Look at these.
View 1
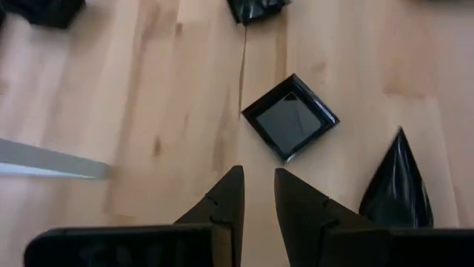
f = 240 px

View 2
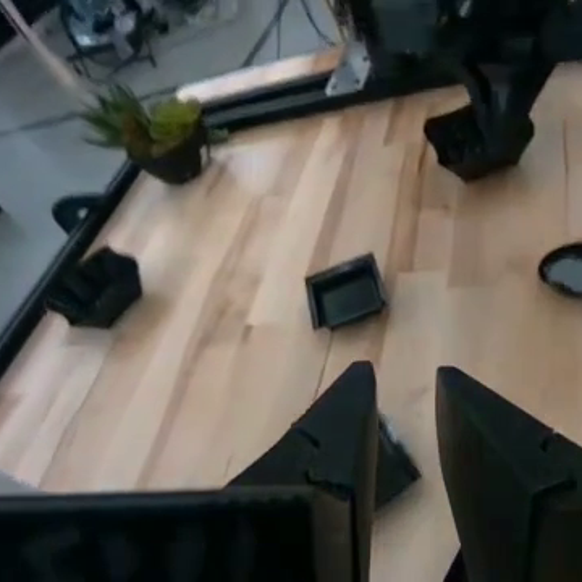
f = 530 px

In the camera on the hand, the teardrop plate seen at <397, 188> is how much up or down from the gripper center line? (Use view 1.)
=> Down by 0.043 m
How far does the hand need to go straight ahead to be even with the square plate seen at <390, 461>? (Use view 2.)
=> 0.169 m
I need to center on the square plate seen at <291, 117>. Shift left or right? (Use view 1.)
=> Right
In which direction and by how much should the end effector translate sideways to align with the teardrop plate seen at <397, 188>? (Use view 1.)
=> Right by 0.109 m
